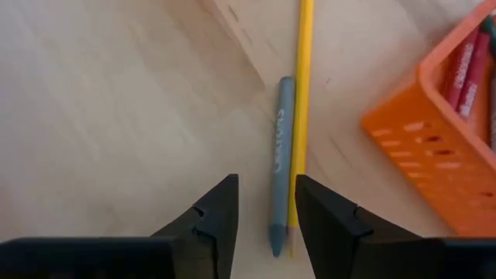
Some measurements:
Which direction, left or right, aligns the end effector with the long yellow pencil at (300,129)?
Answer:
Right.
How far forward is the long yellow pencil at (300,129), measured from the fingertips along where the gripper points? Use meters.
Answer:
About 0.027 meters along the axis.
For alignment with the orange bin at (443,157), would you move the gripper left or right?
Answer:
Right, judging by the image.
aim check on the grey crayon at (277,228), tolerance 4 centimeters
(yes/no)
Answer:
Yes
